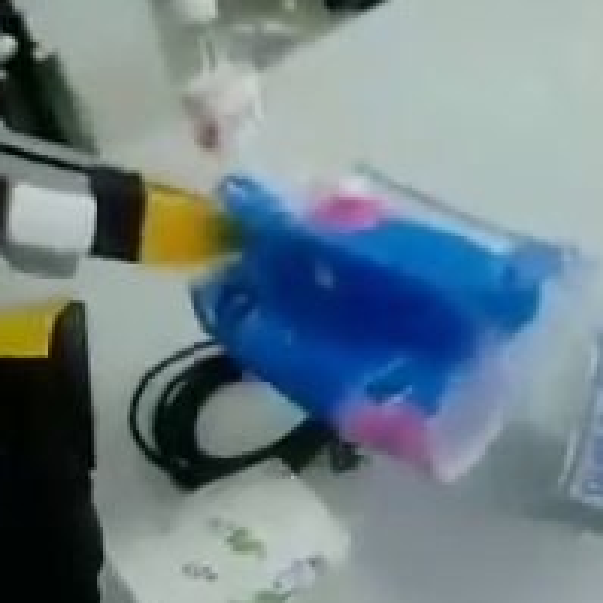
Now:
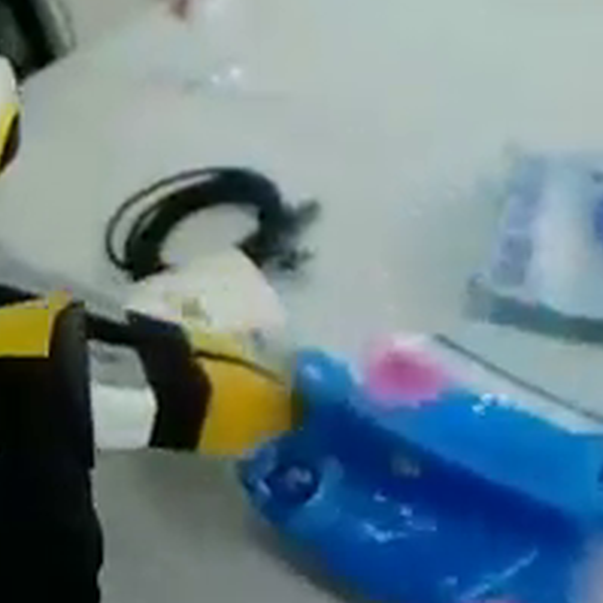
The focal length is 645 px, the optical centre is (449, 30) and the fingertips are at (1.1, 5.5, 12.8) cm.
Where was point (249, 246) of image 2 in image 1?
[295, 443]
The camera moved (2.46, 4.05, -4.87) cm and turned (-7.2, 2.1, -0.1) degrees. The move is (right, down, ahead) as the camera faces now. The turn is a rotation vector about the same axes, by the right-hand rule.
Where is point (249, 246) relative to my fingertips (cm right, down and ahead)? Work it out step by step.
In image 1: (295, 443)
Lens distortion: too large to triangulate
Depth by eye: about 30.8 cm
Right of the camera: about -10.3 cm
Down from the camera: about 11.2 cm
From the fingertips = (right, down, depth) - fingertips = (-10.3, 11.2, 30.8) - (1.1, 5.5, 12.8) = (-11.4, 5.7, 18.0) cm
If I closed now, would that point be between the fingertips? no
